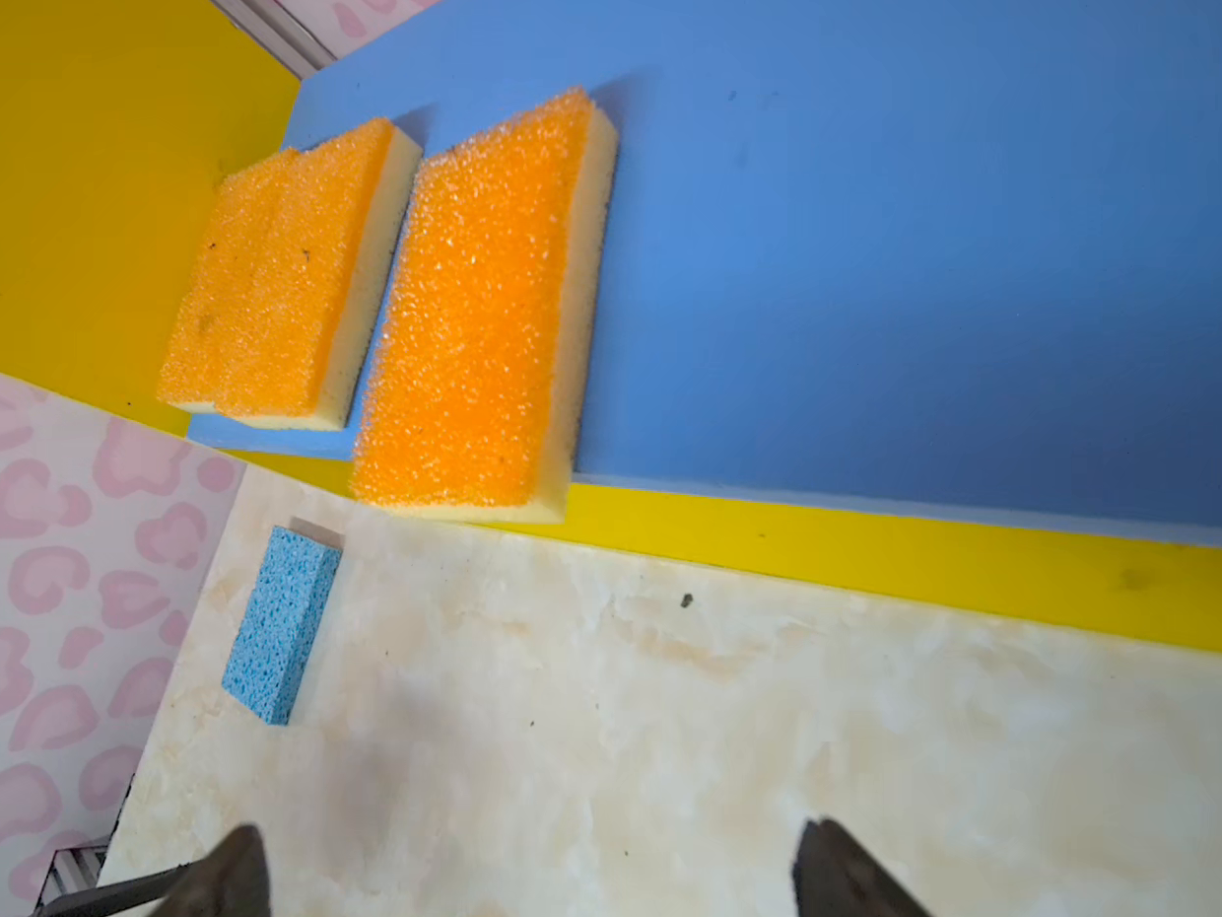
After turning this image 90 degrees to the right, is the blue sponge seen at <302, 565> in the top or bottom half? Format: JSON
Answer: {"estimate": "top"}
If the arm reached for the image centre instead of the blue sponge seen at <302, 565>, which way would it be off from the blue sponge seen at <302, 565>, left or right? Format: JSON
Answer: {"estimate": "right"}
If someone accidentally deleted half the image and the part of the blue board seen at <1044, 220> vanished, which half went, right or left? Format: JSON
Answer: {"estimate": "right"}
